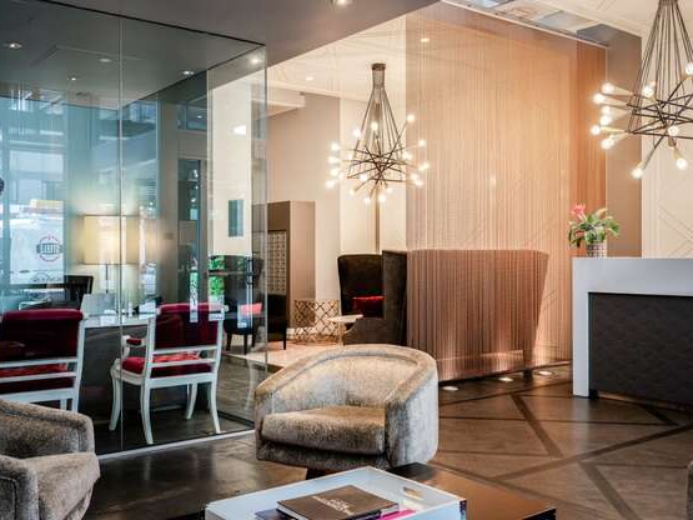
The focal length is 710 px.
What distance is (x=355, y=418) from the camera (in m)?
3.28

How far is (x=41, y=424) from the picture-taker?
9.02 ft

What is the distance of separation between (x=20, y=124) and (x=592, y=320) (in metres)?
4.60

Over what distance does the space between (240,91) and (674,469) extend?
11.8 ft

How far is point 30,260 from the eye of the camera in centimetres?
388

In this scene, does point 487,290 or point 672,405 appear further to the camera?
point 487,290

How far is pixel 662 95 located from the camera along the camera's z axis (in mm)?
7500

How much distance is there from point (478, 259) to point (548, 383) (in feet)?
4.39

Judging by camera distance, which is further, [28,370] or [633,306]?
[633,306]

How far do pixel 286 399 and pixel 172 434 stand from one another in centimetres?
146

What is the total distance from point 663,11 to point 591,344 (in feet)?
11.3

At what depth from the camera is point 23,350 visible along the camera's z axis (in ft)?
12.8

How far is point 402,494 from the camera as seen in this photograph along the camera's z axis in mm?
2267

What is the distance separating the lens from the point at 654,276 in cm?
554

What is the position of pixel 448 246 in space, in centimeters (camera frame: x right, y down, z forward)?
(94, -12, 652)

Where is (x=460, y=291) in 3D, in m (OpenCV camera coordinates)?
(1.04, 0.29, 6.54)

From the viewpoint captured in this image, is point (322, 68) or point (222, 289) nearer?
point (222, 289)

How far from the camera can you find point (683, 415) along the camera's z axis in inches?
213

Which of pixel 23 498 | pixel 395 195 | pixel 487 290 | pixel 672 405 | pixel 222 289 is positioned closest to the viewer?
pixel 23 498

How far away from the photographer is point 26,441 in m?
2.73

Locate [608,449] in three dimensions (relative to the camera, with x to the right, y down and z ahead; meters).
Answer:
(1.63, 1.18, 4.45)

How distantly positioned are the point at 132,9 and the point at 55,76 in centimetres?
62

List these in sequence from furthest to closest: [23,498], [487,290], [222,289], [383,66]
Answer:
[383,66] > [487,290] > [222,289] > [23,498]
